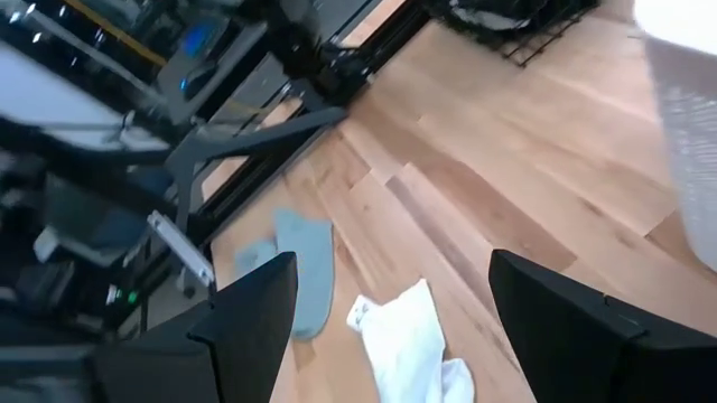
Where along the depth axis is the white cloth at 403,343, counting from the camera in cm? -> 35.3
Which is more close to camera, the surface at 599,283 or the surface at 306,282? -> surface at 599,283
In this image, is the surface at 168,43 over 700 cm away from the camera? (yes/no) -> no
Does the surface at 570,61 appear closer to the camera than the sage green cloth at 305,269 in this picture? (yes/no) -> yes
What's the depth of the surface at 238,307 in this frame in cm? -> 7.0
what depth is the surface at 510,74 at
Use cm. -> 45.3
